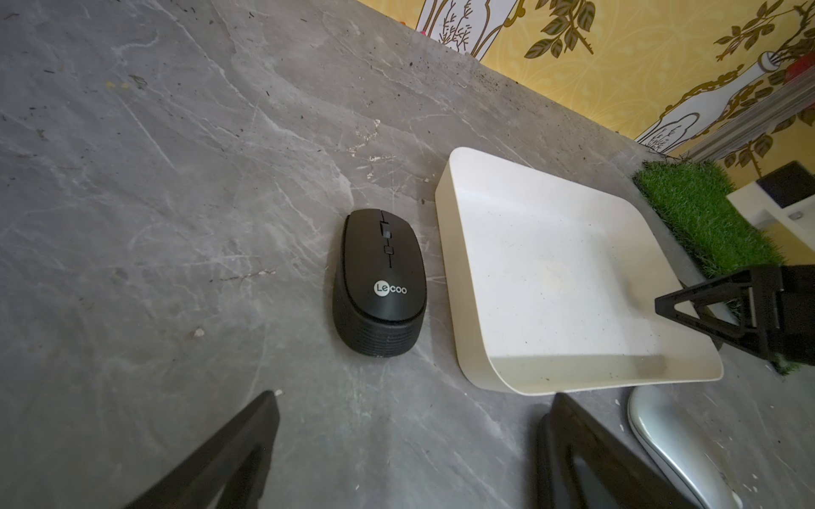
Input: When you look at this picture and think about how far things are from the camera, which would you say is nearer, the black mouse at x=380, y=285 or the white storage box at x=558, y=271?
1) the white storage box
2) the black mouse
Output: 2
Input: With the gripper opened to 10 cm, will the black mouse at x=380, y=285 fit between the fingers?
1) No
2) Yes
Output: 2
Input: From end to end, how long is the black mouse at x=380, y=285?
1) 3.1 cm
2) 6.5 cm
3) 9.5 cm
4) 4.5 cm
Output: 3
